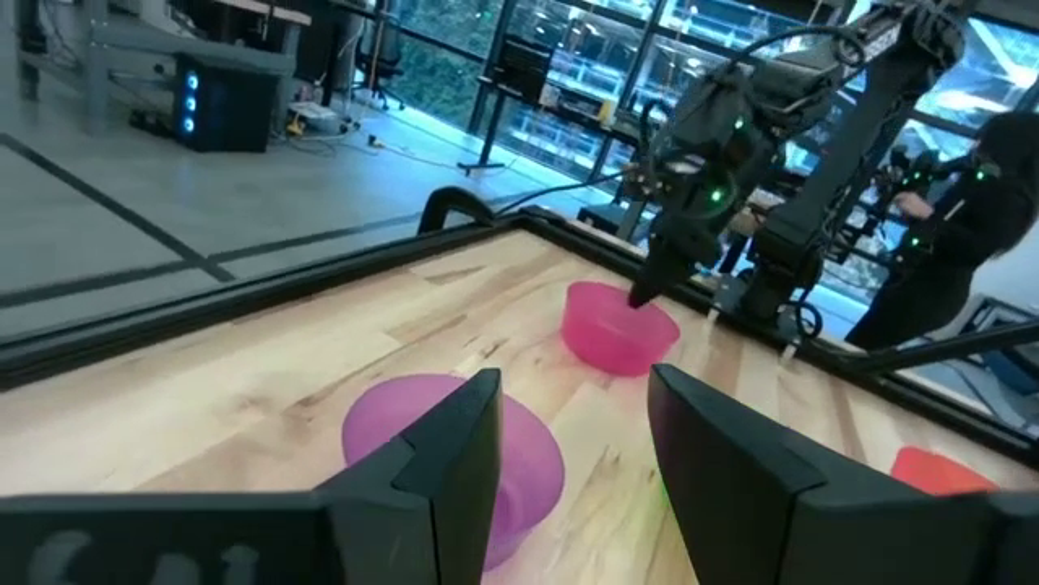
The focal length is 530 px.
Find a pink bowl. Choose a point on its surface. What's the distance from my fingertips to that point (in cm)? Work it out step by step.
Where the fingertips would meet: pixel (572, 390), depth ≈ 11.0 cm
Pink bowl: pixel (619, 335), depth ≈ 48.0 cm
Ahead = object depth - fingertip depth = 48.0 - 11.0 = 37.0 cm
Right of the fingertips ≈ 7.7 cm
Down from the fingertips ≈ 1.5 cm
Straight-line distance = √(ahead² + right² + down²) = √(37.0² + 7.7² + 1.5²) = 37.8 cm
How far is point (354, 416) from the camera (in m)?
0.27
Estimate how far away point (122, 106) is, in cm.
340.8
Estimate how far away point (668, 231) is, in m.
0.47
